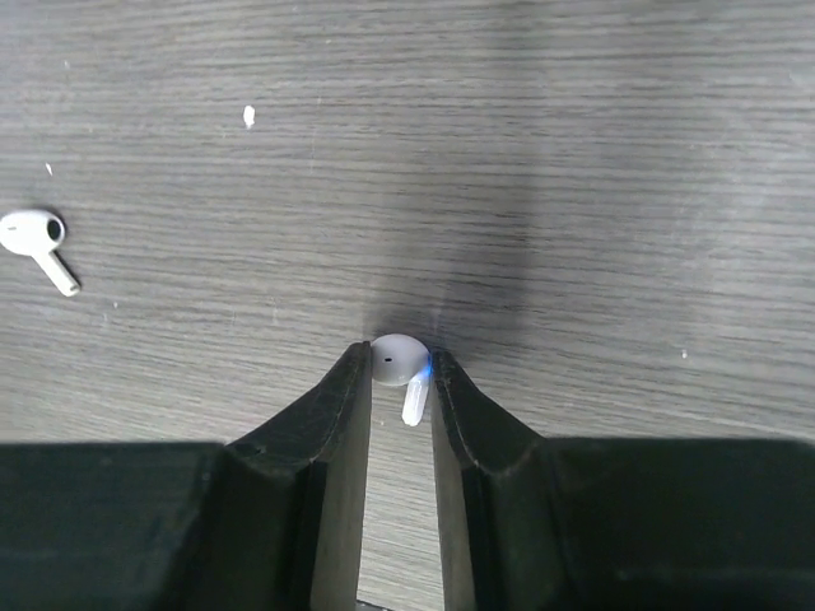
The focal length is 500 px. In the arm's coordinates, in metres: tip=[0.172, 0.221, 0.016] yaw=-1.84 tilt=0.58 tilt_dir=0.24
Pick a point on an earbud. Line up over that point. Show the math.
Earbud: at (29, 232)
Going straight down, the gripper lands at: (400, 365)
Error right in the picture ≈ -0.125 m
Error up in the picture ≈ 0.033 m
Picture right, in the arm's axes = (cos(yaw), sin(yaw)) = (cos(-1.84), sin(-1.84)) = (-0.266, -0.964)
Picture up, in the arm's axes = (-sin(yaw), cos(yaw)) = (0.964, -0.266)
Move = error right × picture right + error up × picture up = -0.125 × (-0.266, -0.964) + 0.033 × (0.964, -0.266) = (0.065, 0.112) m
Goal = tip + move = (0.172, 0.221) + (0.065, 0.112) = (0.237, 0.333) m
Length of the move = √(0.065² + 0.112²) = 0.129 m
Already lined up (within 0.02 m)? 0.129 ≥ 0.02, so no
